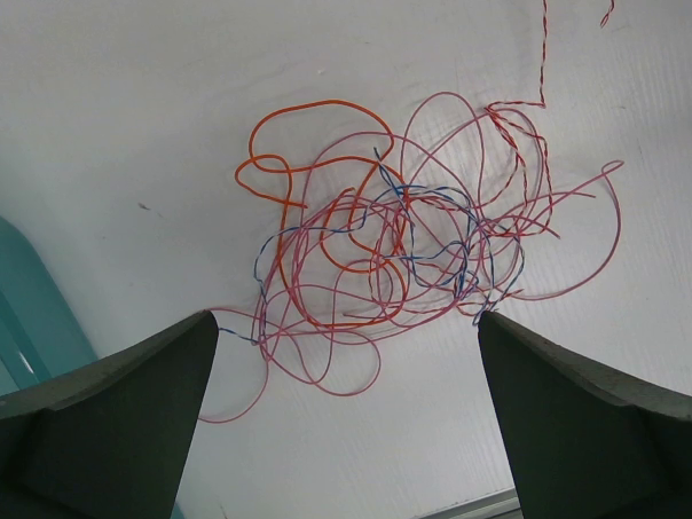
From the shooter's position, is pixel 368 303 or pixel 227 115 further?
pixel 368 303

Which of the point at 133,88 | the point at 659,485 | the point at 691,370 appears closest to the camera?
the point at 659,485

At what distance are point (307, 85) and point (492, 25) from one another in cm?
10.9

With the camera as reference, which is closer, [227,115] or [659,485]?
[659,485]

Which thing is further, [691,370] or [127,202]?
[691,370]

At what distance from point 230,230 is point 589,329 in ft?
0.78

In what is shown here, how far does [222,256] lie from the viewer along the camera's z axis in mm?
282

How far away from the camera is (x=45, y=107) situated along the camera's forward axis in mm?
264

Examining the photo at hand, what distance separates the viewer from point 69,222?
277 mm

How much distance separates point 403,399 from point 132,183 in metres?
0.22

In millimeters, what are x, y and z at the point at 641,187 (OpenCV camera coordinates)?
(177, -43, 273)

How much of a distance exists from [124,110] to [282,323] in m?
0.16

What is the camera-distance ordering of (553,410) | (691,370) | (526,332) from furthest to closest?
(691,370)
(526,332)
(553,410)

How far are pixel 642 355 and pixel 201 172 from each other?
12.09 inches

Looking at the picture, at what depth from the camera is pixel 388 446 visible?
0.31 m

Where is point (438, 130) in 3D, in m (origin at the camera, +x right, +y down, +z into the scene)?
(0.052, -0.075, 0.267)

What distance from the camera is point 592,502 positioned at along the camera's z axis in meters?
0.08

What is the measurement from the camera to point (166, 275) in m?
0.28

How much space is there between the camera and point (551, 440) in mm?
96

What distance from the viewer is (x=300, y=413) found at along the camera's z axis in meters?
0.30

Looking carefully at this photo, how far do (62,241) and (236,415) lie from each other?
0.517 ft

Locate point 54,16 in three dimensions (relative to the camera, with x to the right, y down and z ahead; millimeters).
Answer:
(-164, -136, 254)

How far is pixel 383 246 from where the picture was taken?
28.0 centimetres
